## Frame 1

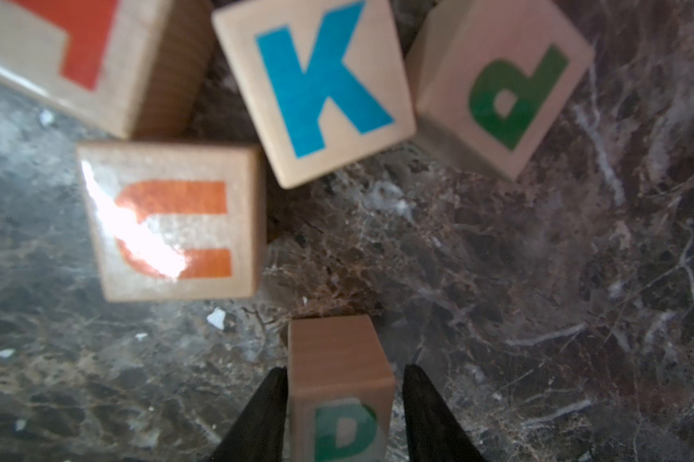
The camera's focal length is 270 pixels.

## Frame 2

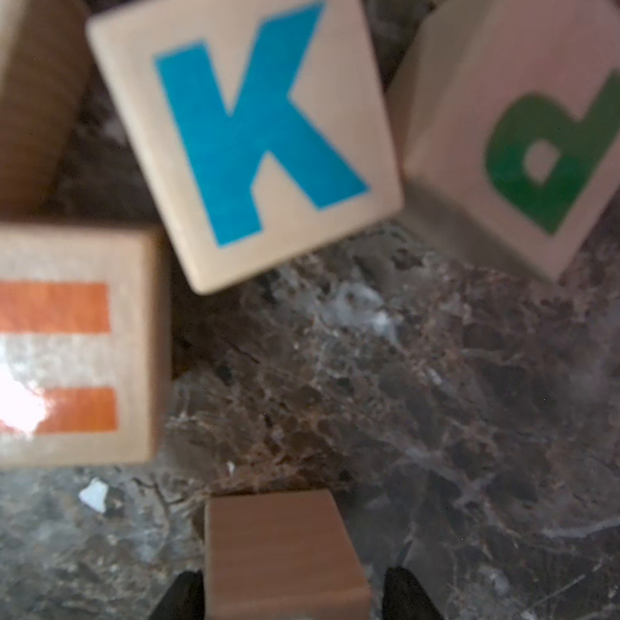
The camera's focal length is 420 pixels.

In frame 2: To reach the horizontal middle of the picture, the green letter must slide left.
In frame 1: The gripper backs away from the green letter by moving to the left.
